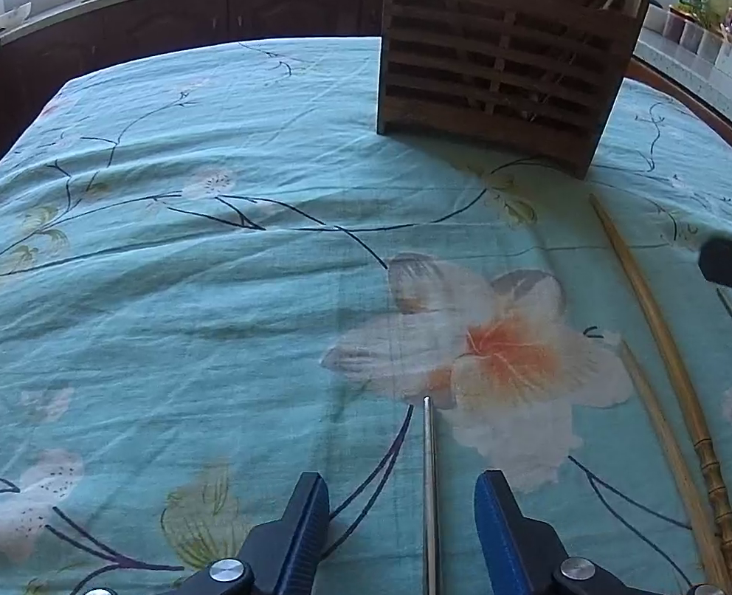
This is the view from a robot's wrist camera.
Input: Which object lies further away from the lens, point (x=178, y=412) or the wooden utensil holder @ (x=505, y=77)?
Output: wooden utensil holder @ (x=505, y=77)
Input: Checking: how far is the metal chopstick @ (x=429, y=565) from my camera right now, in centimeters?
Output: 10.8
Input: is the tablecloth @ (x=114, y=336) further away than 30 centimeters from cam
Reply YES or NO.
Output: NO.
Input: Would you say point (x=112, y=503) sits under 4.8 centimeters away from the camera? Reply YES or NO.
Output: NO.
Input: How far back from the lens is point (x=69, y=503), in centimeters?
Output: 11.1
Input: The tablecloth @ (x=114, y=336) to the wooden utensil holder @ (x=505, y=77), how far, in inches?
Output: 9.6
